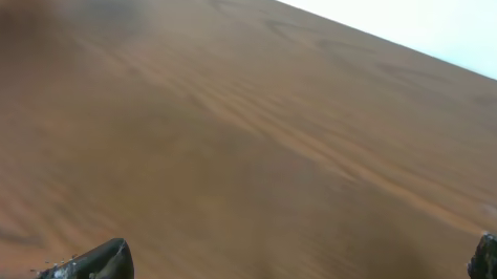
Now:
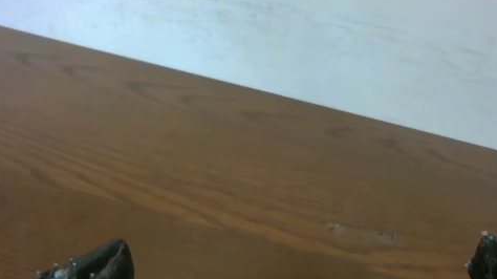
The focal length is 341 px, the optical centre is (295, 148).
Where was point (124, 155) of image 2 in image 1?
[266, 93]
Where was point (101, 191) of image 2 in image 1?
[246, 124]
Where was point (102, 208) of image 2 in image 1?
[248, 141]
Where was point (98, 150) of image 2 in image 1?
[242, 84]
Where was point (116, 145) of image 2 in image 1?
[259, 81]
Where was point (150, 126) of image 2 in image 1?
[289, 67]
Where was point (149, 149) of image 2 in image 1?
[289, 90]
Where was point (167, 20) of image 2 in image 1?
out of view
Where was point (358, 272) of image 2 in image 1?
out of view
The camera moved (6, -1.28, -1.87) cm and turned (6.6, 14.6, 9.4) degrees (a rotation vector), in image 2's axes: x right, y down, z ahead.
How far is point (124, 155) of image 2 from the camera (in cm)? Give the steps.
In image 1: (266, 93)
Lens distortion: small
Corrected for the turn = (266, 93) rotated by (-6.6, -14.6, -9.4) degrees = (170, 144)
Shift in x = 170 − 124 = 46 px
Pixels from centre = 170 − 295 = -125 px
Depth = (focal length × move right − pixels from centre × move ahead) / shift = (341 × 6 − (-125) × (-1.87)) / 46 = (2046 − 233.75) / 46 = 1812.25 / 46 = 39.4 cm
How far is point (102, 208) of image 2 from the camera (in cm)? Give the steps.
In image 1: (248, 141)
Lens distortion: small
Corrected for the turn = (248, 141) rotated by (-6.6, -14.6, -9.4) degrees = (157, 197)
Shift in x = 157 − 102 = 55 px
Pixels from centre = 157 − 295 = -138 px
Depth = (focal length × move right − pixels from centre × move ahead) / shift = (341 × 6 − (-138) × (-1.87)) / 55 = (2046 − 258.06) / 55 = 1787.94 / 55 = 32.5 cm
